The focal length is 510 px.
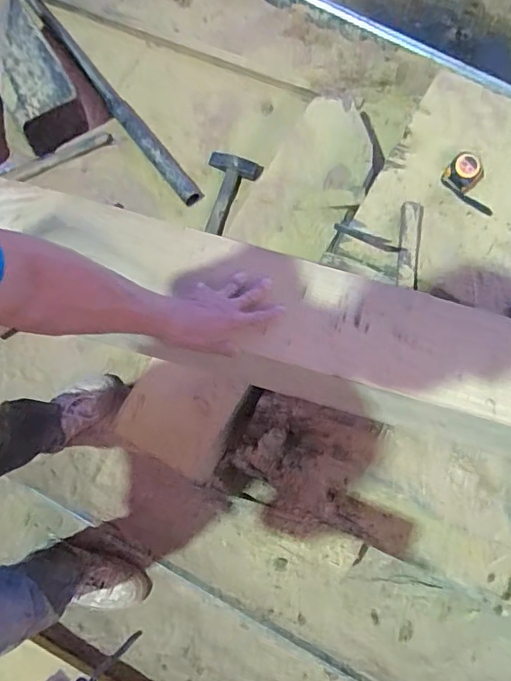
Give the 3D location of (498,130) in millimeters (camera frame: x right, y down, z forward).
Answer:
(539, -462, 1141)

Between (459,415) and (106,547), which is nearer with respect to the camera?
(459,415)

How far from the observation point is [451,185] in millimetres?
1108

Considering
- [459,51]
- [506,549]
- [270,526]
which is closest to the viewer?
[506,549]

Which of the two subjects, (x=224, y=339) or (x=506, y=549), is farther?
(x=506, y=549)

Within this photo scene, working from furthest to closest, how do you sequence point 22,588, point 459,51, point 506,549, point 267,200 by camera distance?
point 459,51 → point 267,200 → point 506,549 → point 22,588

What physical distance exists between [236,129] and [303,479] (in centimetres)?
106.5

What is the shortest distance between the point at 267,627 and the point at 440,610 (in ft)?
1.363

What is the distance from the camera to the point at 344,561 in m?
1.073

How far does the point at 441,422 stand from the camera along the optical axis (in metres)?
0.773

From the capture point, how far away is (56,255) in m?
0.444

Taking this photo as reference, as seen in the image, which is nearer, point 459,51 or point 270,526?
point 270,526

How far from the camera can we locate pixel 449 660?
1.128 m

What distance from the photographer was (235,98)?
1567 millimetres

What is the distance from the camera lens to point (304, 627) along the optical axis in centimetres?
114.6

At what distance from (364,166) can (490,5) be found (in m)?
0.879

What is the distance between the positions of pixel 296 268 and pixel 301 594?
2.690 ft

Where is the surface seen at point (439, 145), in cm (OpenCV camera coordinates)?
(40.6, -42.9, 113.7)

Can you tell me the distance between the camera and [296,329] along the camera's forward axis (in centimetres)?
72.5

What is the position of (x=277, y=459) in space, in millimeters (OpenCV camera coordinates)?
(43, 239, 1010)

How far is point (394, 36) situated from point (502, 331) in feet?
4.304

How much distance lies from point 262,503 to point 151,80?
1.260 meters

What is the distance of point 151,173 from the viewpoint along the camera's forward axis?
4.823 feet
